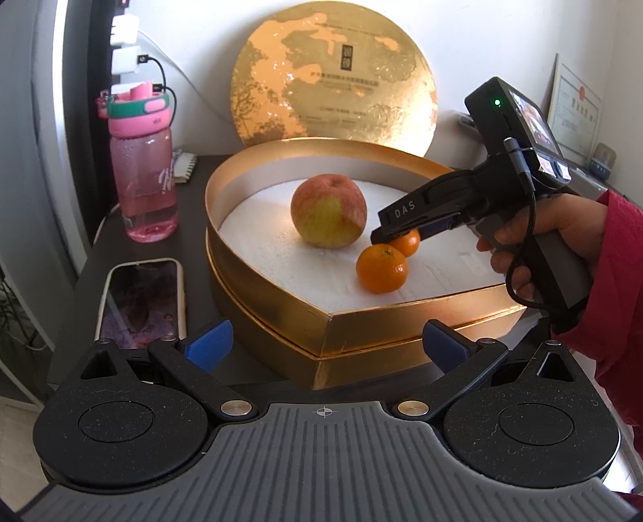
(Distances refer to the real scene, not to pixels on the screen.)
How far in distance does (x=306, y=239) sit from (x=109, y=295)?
7.97 inches

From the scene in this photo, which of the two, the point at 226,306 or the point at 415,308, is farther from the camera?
the point at 226,306

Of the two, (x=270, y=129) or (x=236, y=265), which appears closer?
(x=236, y=265)

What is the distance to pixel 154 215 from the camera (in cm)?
28.6

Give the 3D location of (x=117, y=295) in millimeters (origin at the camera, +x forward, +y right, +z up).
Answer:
(220, -189, -38)

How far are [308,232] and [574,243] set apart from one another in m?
0.232

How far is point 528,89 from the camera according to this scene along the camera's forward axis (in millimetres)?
604

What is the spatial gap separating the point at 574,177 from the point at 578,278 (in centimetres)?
51.4

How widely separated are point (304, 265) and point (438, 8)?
23.45 inches

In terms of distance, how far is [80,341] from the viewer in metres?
0.181

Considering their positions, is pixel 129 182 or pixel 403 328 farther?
pixel 129 182

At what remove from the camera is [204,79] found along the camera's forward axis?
0.430 metres

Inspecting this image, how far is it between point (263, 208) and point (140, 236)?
154 millimetres

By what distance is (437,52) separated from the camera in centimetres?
50.3

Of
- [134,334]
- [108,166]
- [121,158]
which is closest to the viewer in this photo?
[134,334]

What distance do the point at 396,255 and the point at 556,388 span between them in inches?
8.17

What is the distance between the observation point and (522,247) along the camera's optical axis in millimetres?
163

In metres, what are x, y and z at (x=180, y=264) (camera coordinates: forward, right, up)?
(0.268, -0.144, -0.011)

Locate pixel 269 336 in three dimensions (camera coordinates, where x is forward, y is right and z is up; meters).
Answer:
(0.189, -0.038, -0.054)

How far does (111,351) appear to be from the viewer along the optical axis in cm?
7.5

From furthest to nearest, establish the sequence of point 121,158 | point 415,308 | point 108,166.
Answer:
point 108,166
point 121,158
point 415,308

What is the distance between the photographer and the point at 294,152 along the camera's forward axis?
40.3cm

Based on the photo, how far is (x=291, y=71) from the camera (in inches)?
15.65
